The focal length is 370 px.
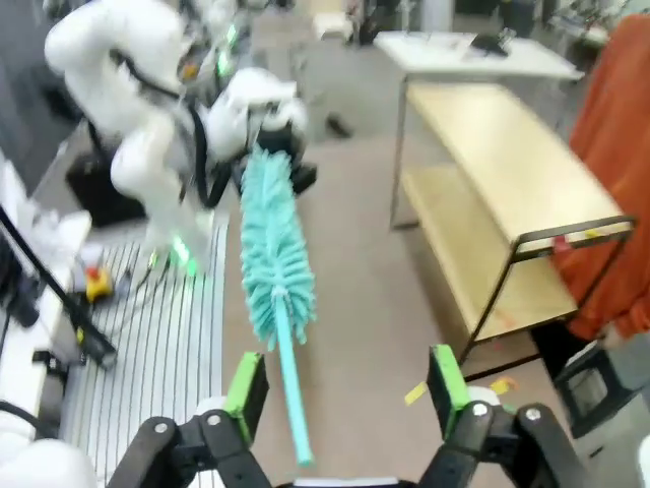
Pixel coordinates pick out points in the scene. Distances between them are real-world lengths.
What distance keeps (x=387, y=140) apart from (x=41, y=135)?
143.62 inches

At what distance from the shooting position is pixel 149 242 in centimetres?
109.6

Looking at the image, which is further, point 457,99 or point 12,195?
point 12,195

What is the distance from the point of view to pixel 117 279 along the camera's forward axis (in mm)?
1035

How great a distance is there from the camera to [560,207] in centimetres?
33.0

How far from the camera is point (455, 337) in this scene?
621mm

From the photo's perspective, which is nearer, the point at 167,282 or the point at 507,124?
the point at 507,124

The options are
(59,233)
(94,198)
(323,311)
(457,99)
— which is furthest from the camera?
(94,198)

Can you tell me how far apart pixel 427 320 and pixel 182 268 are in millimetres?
705

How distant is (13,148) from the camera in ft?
8.221

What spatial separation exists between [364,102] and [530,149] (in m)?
2.477

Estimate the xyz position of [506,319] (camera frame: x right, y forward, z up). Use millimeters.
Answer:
(260, 453, -88)

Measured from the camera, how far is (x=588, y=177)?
0.350m

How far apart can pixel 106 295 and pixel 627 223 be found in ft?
3.956

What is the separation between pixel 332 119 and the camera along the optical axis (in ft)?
8.359

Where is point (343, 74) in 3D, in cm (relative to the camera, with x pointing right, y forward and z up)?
(26.2, 305.5, 161.1)

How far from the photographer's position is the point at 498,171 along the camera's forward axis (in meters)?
0.385

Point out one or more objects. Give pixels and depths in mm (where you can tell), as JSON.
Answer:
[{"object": "duster", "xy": [275, 255]}, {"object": "shelf", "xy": [498, 162], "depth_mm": 395}]
